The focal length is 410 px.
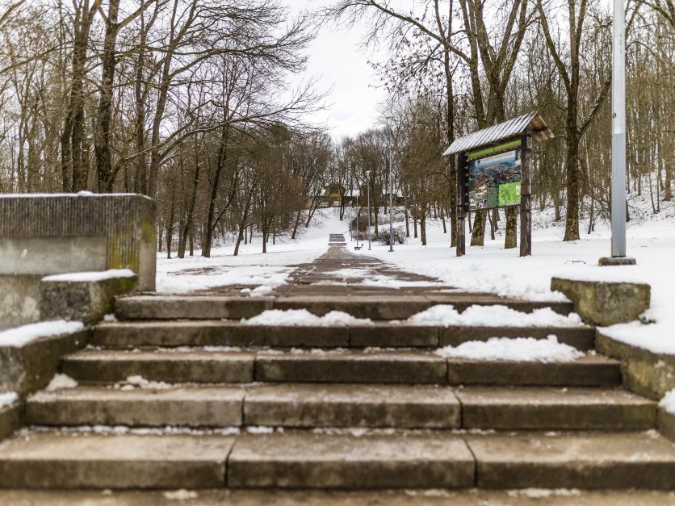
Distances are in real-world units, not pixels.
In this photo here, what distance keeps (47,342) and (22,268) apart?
190 centimetres

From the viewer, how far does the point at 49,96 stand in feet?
31.0

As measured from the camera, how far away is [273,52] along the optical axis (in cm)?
940

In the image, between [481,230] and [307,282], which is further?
[481,230]

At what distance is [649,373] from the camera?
2676 millimetres

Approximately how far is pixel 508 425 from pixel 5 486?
2.97 metres

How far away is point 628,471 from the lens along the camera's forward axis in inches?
88.6

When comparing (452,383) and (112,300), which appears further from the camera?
(112,300)

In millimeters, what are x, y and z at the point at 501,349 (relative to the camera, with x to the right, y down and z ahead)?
(1248, 738, 3082)

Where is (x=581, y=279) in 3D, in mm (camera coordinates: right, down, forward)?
(2139, 232, 3529)

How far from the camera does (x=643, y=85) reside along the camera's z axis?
1297 centimetres

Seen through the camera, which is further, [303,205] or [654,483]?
[303,205]

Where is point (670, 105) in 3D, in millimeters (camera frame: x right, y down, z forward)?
(12648, -5614, 15251)

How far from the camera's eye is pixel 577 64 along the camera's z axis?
1445 centimetres

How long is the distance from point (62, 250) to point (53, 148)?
1548 cm

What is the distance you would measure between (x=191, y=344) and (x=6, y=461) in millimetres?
1324

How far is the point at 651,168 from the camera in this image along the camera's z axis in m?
27.1

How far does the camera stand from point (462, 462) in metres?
2.25

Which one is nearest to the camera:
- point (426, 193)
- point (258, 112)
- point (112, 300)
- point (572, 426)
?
point (572, 426)

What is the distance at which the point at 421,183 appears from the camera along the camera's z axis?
1112 inches

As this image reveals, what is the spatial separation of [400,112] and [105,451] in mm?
31835

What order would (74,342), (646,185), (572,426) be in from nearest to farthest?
(572,426), (74,342), (646,185)

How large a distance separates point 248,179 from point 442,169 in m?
13.4
